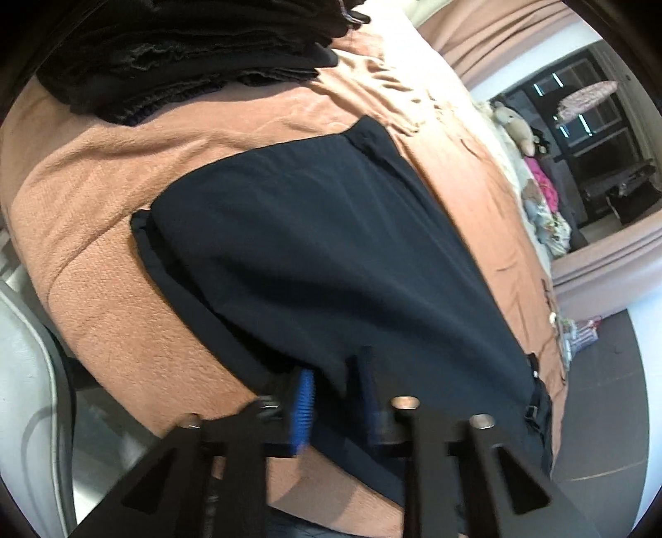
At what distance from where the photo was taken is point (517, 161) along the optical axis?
1.04 m

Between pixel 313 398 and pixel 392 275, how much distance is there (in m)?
0.09

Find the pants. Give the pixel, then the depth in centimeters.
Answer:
[331, 257], 12.0 centimeters

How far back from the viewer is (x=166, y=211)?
86 mm

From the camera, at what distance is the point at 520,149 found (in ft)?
3.38

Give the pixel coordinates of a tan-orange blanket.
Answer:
[103,198]

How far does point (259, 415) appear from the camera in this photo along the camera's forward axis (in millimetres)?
69

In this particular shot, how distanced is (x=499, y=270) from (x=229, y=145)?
41.2 centimetres

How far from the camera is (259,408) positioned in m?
0.07

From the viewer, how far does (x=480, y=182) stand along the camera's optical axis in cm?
46.2

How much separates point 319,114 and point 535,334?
0.59m

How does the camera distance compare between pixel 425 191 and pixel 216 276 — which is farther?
pixel 425 191

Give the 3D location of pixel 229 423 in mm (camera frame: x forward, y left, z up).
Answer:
(66, 31, -41)

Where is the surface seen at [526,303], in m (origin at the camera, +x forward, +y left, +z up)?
(0.433, -0.422, -0.033)

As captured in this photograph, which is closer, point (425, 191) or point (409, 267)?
point (409, 267)

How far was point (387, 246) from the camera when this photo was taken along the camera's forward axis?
0.17 m

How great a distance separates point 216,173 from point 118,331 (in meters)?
0.08

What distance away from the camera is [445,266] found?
8.22 inches
